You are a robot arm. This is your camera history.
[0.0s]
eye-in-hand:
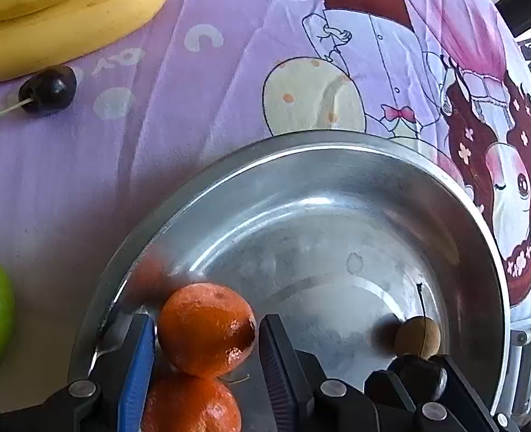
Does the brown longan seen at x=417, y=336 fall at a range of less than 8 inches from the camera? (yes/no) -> Yes
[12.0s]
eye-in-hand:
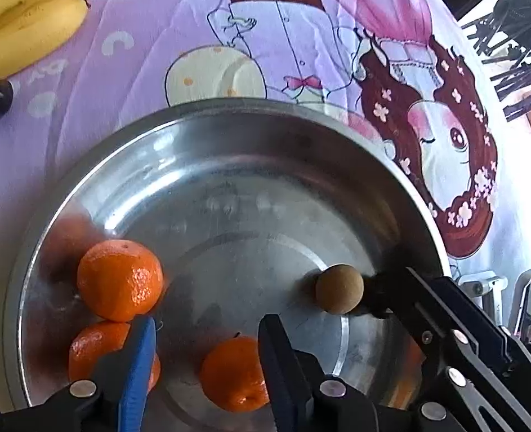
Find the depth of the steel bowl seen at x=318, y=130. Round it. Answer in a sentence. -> From the lens, the steel bowl seen at x=318, y=130 is about 7 inches away.
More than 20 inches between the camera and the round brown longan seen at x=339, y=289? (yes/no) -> No
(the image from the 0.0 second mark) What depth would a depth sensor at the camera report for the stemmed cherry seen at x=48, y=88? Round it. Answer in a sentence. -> In camera coordinates, the stemmed cherry seen at x=48, y=88 has a depth of 5 inches.
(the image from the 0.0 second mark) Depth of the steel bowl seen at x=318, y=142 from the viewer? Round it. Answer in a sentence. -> The steel bowl seen at x=318, y=142 has a depth from the camera of 5 inches.
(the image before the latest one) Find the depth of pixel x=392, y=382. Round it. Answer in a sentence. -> Measured from the camera, pixel x=392, y=382 is 4 inches away.
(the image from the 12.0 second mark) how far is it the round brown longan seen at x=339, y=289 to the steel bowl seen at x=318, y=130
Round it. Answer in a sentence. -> The real-world distance between the round brown longan seen at x=339, y=289 and the steel bowl seen at x=318, y=130 is approximately 3 inches.
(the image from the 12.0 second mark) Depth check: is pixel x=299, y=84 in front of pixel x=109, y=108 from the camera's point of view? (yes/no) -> No
